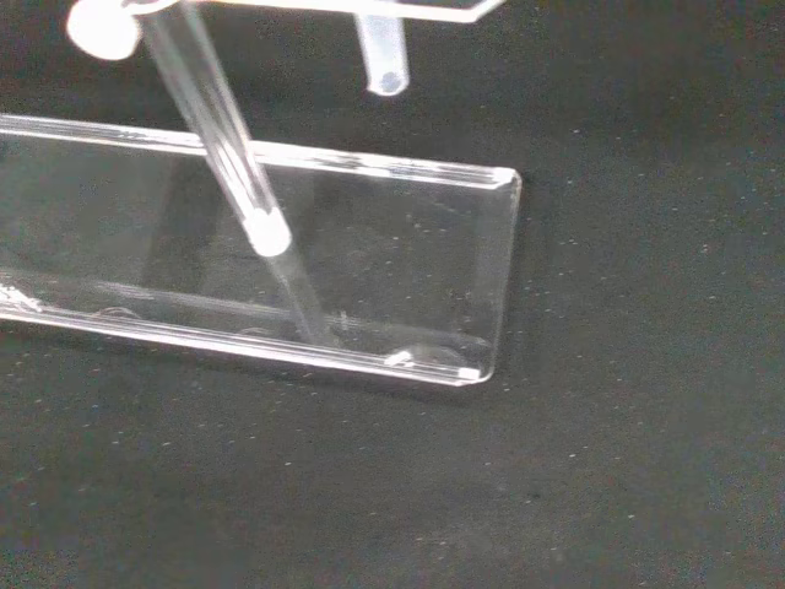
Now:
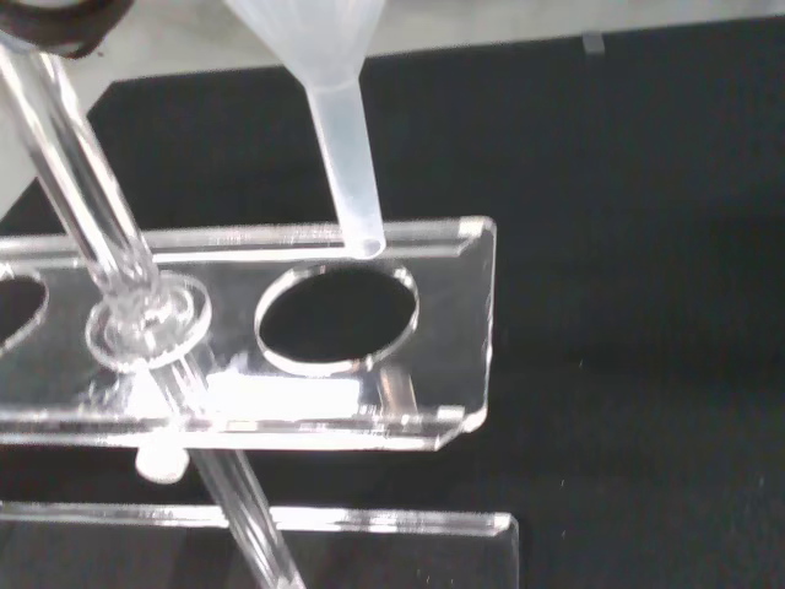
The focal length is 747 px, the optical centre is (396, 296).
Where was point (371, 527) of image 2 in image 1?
[361, 169]
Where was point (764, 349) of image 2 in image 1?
out of view
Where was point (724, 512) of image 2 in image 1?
[748, 182]
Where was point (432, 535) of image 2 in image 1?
[427, 183]
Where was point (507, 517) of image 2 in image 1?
[510, 172]
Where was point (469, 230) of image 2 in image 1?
out of view
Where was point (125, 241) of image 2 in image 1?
out of view
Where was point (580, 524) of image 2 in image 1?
[588, 184]
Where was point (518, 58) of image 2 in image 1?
out of view
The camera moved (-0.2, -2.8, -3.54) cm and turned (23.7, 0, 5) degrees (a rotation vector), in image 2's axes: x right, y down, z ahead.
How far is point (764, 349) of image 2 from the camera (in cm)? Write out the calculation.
Same point in image 1: out of view, so can't triangulate
Depth by eye: about 41.7 cm
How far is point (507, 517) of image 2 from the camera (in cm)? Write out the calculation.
Same point in image 1: (510, 172)
Lens distortion: small
With the camera's turn undone = (510, 172) rotated by (-23.7, 0, -5) degrees = (514, 476)
Disparity in y = 476 - 517 = -41 px
Pixels from centre = 476 - 296 = 180 px
Depth = (focal length * move down - pixels from centre * move ahead) / disparity = (747 * (-2.8) - 180 * (-3.54)) / (-41) = (-2091.6 - (-637.2)) / (-41) = -1454.4 / (-41) = 35.5 cm
